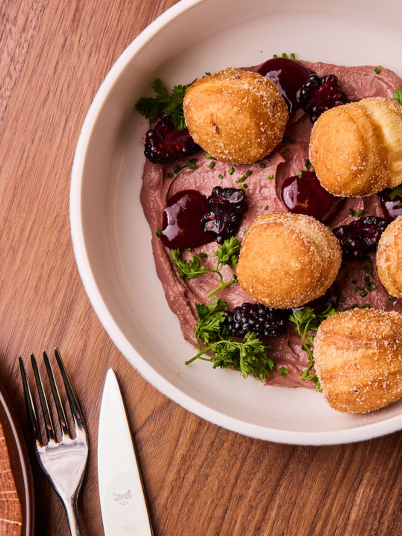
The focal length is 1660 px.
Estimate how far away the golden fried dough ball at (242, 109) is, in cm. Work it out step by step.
Edges: (184, 115), (288, 115)
Real size ≈ 4.8 cm
Size in the image = 288 − 184 = 104 px
Distance = focal length × real size ÷ size in the image = 1660 × 4.8 ÷ 104 = 76.6 cm
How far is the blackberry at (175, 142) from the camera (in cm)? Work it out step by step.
Edges: (160, 116), (199, 150)
Real size ≈ 2.5 cm
Size in the image = √((199 − 160)² + (150 − 116)²) = 52 px
Distance = focal length × real size ÷ size in the image = 1660 × 2.5 ÷ 52 = 79.8 cm
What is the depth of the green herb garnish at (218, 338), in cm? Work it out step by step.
Edges: (196, 304), (270, 375)
Real size ≈ 4.8 cm
Size in the image = √((270 − 196)² + (375 − 304)²) = 103 px
Distance = focal length × real size ÷ size in the image = 1660 × 4.8 ÷ 103 = 77.4 cm
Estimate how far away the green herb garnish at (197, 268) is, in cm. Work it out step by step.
Edges: (170, 257), (240, 243)
Real size ≈ 3.4 cm
Size in the image = √((240 − 170)² + (257 − 243)²) = 71 px
Distance = focal length × real size ÷ size in the image = 1660 × 3.4 ÷ 71 = 79.5 cm
